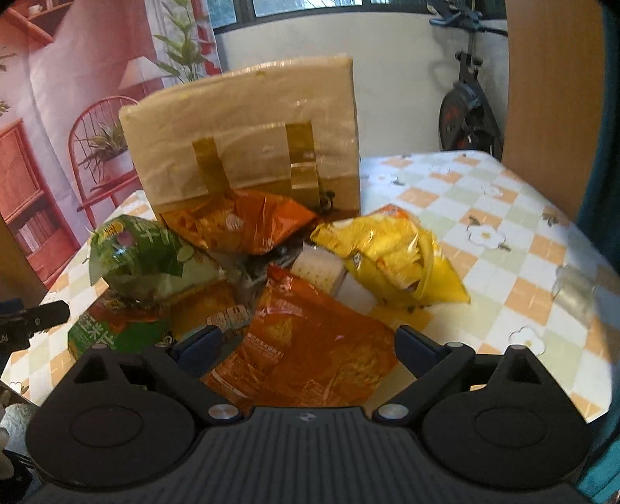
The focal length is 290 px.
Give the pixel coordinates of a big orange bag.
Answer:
[310, 344]

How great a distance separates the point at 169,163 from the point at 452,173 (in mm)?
477

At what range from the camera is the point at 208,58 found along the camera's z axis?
46.41 inches

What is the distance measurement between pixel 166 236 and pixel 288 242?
0.13 m

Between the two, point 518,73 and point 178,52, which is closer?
point 518,73

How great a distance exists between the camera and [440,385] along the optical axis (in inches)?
2.55

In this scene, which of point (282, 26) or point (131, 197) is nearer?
point (131, 197)

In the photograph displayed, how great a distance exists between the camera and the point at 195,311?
0.26m

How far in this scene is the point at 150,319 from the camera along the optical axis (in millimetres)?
234

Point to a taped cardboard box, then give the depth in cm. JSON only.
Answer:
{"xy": [248, 135], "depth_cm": 30.0}

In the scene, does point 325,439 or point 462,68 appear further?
point 462,68

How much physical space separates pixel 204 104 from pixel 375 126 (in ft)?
5.29

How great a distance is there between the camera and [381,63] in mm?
1391

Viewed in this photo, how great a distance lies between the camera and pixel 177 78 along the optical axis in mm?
1070

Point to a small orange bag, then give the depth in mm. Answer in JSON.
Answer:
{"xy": [236, 221], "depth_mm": 247}

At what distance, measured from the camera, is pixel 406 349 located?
0.11 m

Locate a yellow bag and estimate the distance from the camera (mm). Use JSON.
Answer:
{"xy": [391, 255], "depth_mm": 225}

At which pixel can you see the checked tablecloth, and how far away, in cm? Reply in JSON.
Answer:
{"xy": [503, 240], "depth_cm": 32.2}

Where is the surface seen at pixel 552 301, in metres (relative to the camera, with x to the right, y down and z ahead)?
(0.275, 0.049, 0.236)

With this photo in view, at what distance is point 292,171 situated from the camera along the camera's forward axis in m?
0.32

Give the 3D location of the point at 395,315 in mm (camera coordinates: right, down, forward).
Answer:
(88, 57, 274)

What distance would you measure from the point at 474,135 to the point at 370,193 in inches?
28.98
